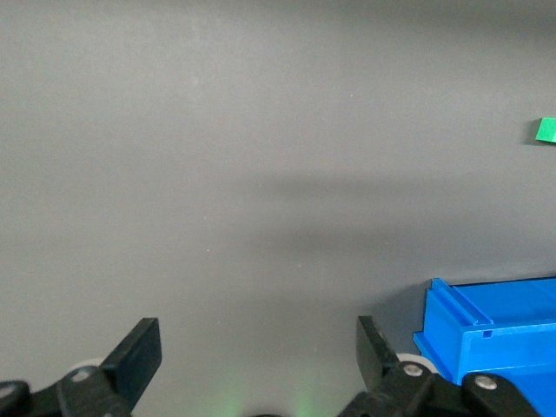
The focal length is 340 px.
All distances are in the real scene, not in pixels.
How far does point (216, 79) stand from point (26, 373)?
2.106 feet

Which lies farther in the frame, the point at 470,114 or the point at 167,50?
the point at 470,114

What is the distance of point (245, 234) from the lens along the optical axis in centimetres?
56.7

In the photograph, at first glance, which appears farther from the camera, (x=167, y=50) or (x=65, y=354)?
(x=65, y=354)

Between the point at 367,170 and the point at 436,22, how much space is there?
0.232m

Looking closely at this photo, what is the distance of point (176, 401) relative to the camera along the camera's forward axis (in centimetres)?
67.0

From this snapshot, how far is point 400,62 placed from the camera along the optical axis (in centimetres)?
49.6

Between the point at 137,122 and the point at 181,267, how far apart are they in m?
0.246

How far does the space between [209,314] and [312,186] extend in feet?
0.978

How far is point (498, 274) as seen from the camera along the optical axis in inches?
24.42

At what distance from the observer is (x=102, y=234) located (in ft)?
1.811

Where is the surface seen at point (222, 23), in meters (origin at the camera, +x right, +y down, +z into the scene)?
(-0.081, -0.264, 0.467)

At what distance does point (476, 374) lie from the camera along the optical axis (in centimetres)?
9.9

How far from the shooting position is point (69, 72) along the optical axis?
0.475m

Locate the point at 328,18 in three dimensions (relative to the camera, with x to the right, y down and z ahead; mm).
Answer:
(68, -274, 473)

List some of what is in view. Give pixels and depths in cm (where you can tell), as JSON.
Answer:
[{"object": "empty blue bin", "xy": [486, 334], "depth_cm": 48.5}, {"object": "green cube", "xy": [546, 130]}]

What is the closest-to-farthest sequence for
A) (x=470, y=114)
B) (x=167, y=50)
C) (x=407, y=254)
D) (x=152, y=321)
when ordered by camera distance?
(x=152, y=321) → (x=167, y=50) → (x=470, y=114) → (x=407, y=254)

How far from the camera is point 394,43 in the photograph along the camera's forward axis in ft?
1.599
